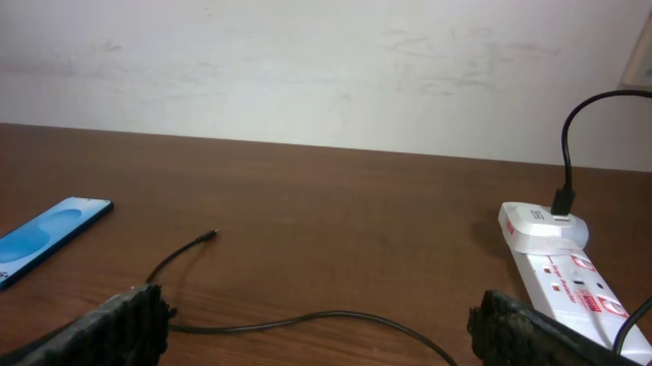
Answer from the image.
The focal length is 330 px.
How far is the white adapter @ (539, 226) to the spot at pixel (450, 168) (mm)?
249 millimeters
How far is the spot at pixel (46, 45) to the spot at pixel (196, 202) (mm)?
512 millimeters
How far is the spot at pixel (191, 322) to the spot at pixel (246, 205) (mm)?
191 millimeters
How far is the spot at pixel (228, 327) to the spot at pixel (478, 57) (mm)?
501 millimeters
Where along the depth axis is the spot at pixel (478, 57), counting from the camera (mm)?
504 millimeters
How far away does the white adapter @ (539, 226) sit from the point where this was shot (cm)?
31.9 centimeters
